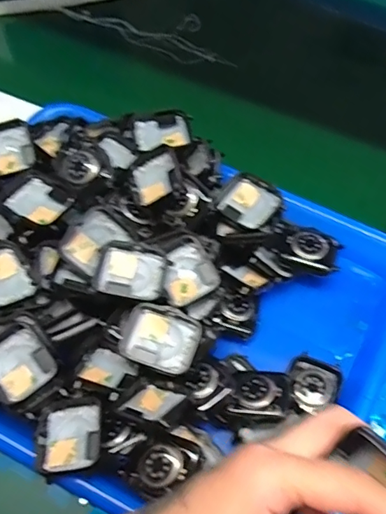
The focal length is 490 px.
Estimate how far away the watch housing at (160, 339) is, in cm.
29.9
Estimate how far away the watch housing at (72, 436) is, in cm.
28.2
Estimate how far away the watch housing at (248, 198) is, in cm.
34.3
